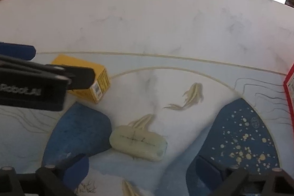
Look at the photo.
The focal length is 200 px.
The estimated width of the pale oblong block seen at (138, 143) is 3cm.
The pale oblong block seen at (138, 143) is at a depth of 18cm.
